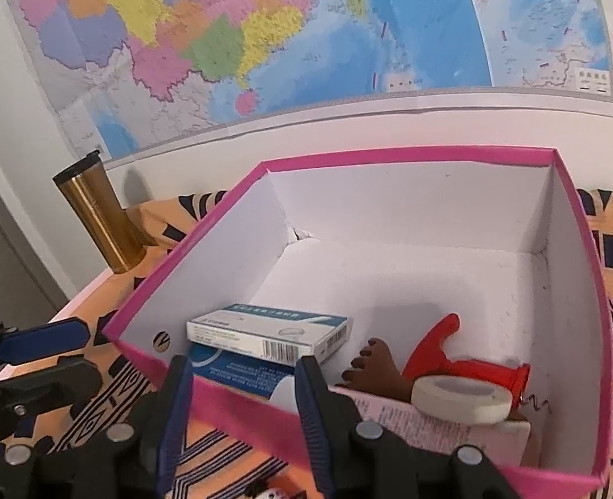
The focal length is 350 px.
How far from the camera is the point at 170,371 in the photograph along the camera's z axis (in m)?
0.10

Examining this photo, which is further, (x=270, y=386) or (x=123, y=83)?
(x=123, y=83)

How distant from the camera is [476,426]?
0.472 feet

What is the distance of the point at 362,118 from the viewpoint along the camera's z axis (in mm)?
345

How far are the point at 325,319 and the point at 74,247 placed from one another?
1.07 m

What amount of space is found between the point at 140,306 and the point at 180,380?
16.6 centimetres

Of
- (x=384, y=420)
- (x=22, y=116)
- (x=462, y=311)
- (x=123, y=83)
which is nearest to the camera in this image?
(x=384, y=420)

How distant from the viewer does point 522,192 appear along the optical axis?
25.3 cm

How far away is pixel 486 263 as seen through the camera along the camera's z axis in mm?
294

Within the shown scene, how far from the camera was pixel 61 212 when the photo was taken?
2.866ft

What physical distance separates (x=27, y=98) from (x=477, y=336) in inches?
38.42

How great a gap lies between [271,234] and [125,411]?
0.24 m

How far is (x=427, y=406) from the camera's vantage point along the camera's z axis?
0.16m

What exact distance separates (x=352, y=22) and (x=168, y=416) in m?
0.34

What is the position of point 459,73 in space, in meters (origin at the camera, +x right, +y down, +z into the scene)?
(0.146, -0.160, 0.269)

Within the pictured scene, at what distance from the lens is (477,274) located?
288 mm

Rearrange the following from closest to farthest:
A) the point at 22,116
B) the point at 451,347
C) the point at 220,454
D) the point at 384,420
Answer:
the point at 384,420 < the point at 220,454 < the point at 451,347 < the point at 22,116

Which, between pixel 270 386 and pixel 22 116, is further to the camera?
pixel 22 116

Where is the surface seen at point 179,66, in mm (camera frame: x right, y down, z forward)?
(-156, -247, 395)

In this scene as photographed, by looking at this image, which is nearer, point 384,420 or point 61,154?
point 384,420

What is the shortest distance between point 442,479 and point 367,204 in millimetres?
293

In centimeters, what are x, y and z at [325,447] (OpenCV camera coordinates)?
(0.7, 5.0, 7.9)

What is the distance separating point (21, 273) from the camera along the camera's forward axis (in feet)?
3.51
